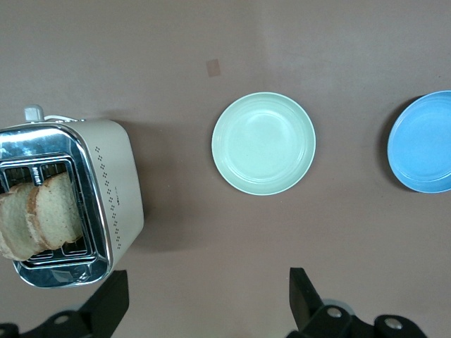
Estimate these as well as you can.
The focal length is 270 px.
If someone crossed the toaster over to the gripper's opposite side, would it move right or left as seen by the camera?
right
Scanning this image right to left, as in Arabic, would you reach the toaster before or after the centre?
after
